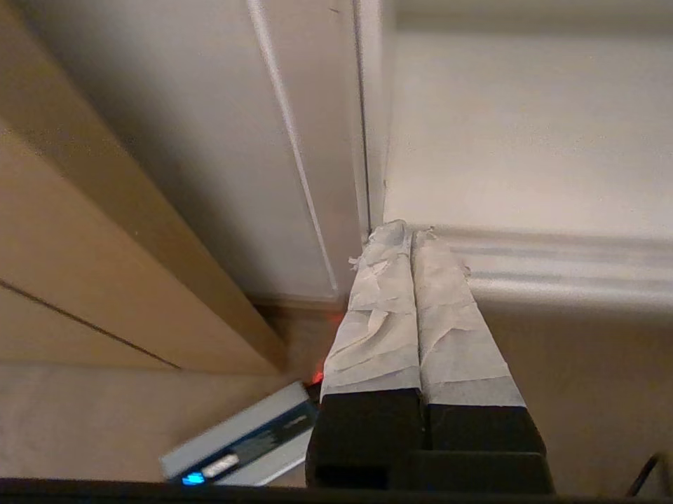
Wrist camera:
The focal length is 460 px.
camera-nearest of the spot at pixel (643, 291) and the spot at pixel (294, 117) = spot at pixel (294, 117)
depth at the small silver box at pixel (241, 440) (mm) = 639
camera range to the spot at pixel (261, 57) (mm) = 294
